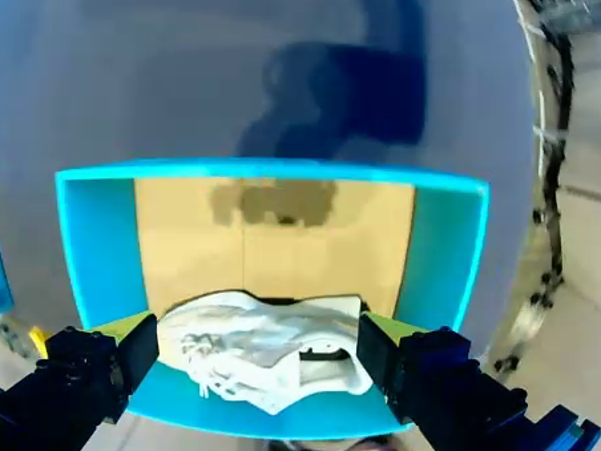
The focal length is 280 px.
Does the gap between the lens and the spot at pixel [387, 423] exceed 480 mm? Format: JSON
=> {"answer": false}
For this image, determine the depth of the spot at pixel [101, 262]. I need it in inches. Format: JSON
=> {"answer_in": 9.7}
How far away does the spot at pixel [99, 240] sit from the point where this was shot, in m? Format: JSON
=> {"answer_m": 0.241}
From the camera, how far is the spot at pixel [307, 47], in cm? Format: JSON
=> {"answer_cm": 28.6}
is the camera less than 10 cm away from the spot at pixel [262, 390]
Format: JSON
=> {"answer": false}
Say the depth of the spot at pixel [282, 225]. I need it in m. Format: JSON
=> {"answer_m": 0.335}
